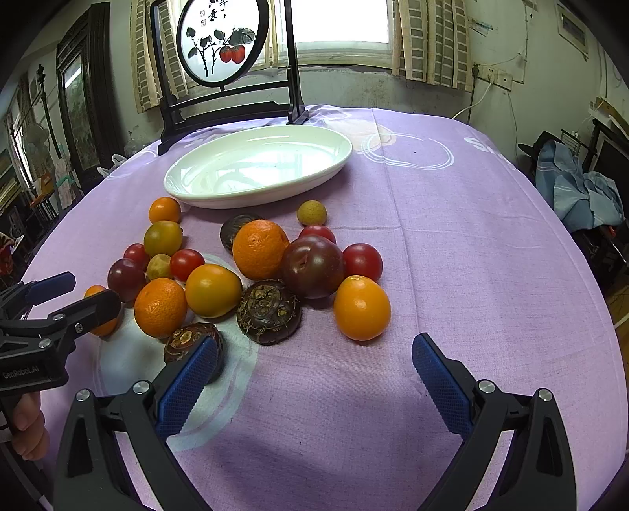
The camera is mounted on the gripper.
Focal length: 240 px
Q: Direction in the image for moving the small yellow fruit @ (311, 213) to the dark brown fruit @ (269, 311)? Answer up or down.
A: down
Q: Hey, in this wrist-cam shot, is the white plate @ (256, 166) down or up from the orange @ (361, 304)?
A: up
Q: Is the dark brown fruit @ (269, 311) too wide to be grasped by fingers that can open only to 3 inches? (yes/no)
A: No
